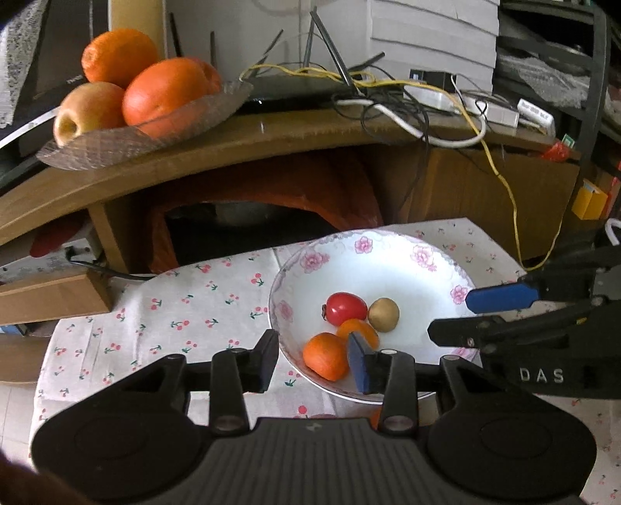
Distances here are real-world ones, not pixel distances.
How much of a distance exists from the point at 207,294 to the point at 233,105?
7.59 inches

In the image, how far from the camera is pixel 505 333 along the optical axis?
0.108 m

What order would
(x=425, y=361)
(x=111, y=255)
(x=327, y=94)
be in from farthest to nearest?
(x=327, y=94) → (x=111, y=255) → (x=425, y=361)

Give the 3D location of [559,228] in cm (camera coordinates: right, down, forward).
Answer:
(58.1, -9.5, 48.8)

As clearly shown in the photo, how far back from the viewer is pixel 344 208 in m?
0.422

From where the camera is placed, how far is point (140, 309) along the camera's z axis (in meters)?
0.258

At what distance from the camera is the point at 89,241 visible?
25.4 cm

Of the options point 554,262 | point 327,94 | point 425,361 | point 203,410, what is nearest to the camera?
point 554,262

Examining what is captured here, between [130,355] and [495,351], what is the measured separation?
0.921ft

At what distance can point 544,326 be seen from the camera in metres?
0.090

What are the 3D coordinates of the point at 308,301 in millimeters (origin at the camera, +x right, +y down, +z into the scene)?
(-4, 29, 258)

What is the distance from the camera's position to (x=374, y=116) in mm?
296

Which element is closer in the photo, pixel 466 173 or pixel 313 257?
pixel 313 257

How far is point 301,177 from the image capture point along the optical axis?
36.6 centimetres

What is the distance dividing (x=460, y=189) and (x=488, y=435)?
15.44 inches

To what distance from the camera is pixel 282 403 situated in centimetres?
20.1

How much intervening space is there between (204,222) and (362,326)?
0.266 metres

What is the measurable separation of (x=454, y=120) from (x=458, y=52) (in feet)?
1.269

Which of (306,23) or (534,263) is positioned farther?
(534,263)

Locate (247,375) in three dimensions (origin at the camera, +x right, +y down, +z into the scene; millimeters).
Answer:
(-24, 40, 101)

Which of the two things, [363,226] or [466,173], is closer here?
[466,173]

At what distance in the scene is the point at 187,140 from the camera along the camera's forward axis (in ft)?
0.797

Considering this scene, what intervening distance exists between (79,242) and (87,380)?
0.510 feet
